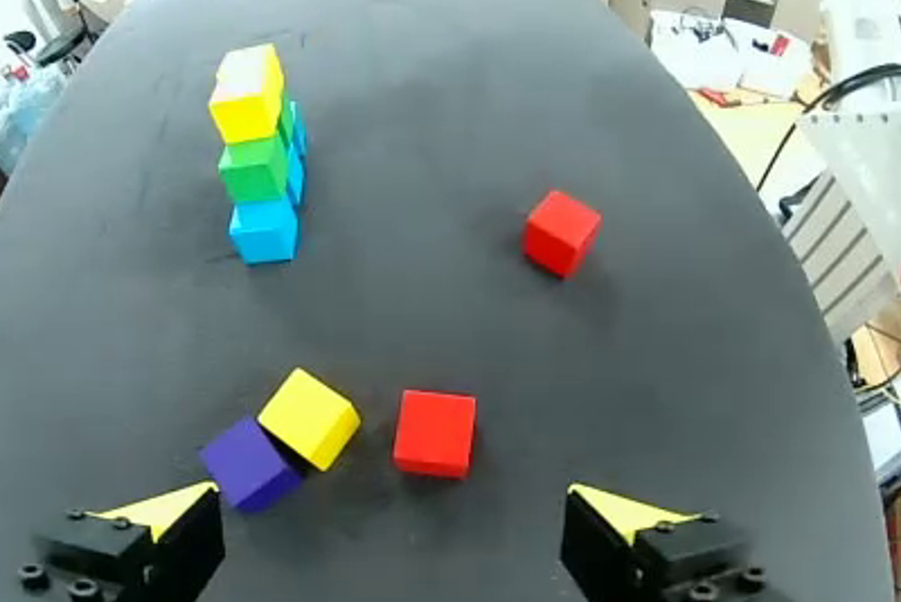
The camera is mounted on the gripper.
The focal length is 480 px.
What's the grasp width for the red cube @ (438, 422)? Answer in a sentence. The red cube @ (438, 422) has a width of 1.2in.
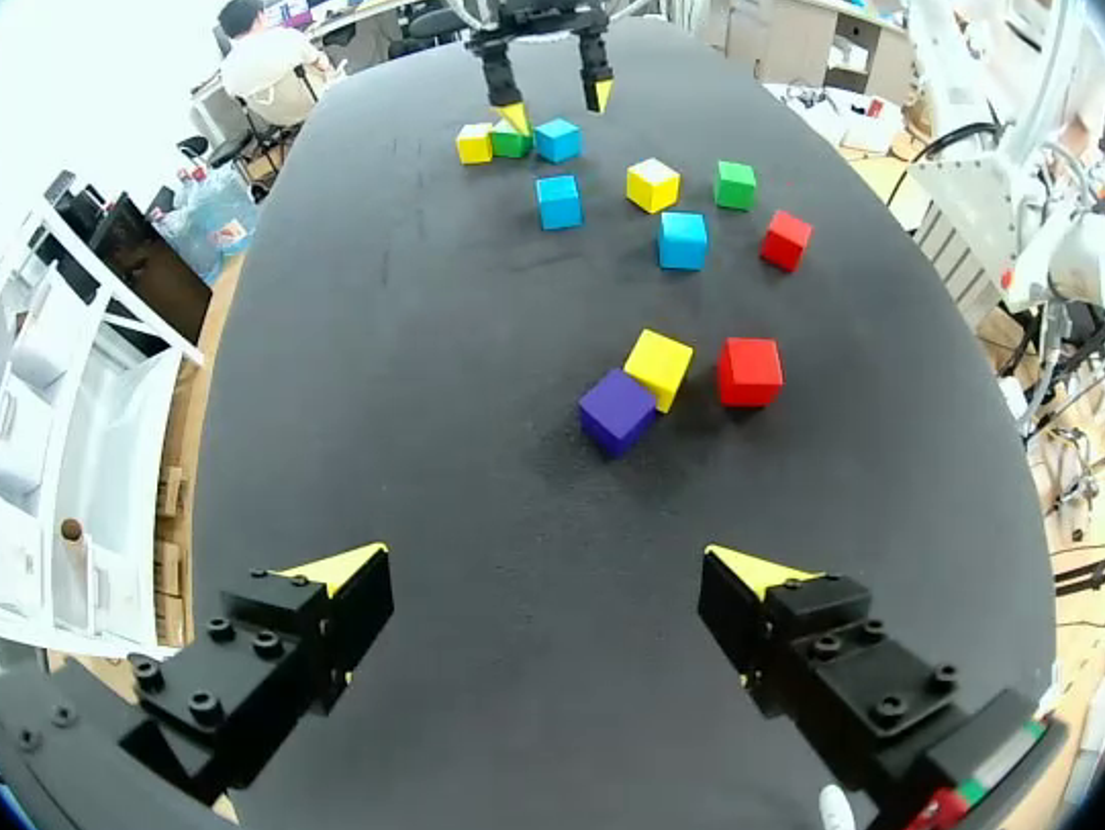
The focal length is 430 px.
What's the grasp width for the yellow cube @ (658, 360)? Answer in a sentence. The yellow cube @ (658, 360) has a width of 1.3in.
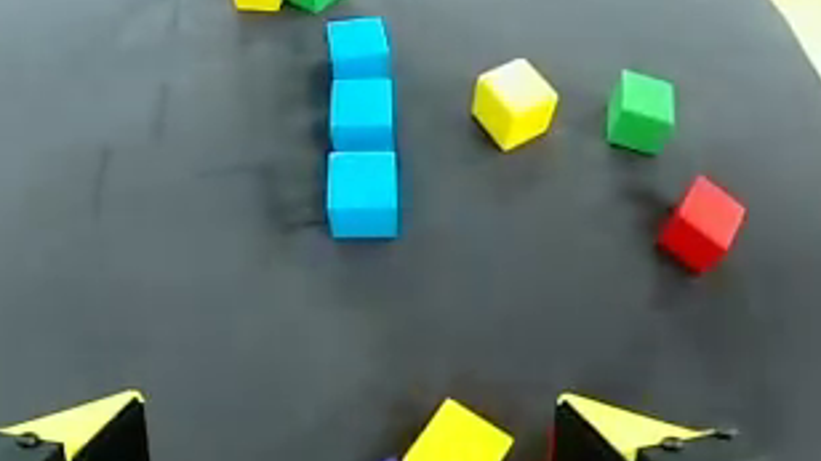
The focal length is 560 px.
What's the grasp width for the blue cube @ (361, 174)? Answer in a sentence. The blue cube @ (361, 174) has a width of 1.2in.
